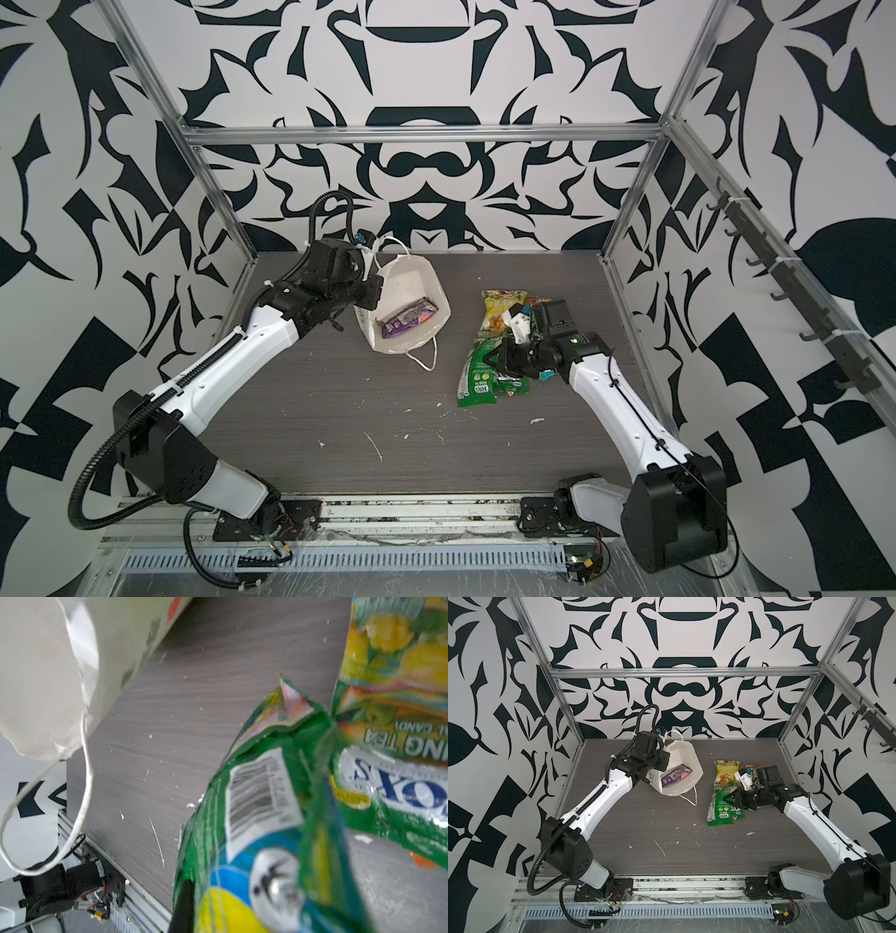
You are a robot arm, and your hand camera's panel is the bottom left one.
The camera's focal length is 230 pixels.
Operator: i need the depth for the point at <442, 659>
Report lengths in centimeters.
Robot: 14.4
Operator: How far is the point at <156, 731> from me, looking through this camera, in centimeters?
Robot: 37.4
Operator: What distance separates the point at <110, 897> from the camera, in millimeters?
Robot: 482
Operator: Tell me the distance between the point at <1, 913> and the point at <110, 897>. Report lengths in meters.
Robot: 0.176
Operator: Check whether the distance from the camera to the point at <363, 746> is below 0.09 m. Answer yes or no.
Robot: no
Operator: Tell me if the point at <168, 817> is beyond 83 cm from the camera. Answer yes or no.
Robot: no
